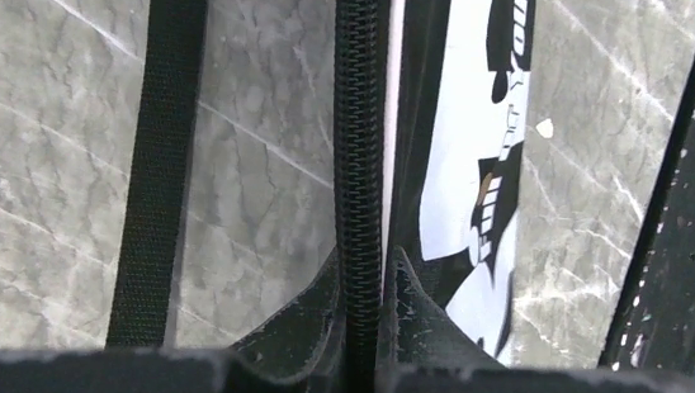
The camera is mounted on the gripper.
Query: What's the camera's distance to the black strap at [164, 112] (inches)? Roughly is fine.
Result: 9 inches
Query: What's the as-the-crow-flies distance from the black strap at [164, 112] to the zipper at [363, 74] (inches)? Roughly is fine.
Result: 6 inches
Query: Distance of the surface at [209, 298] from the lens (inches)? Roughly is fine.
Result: 9 inches
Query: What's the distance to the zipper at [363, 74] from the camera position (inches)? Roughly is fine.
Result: 4 inches
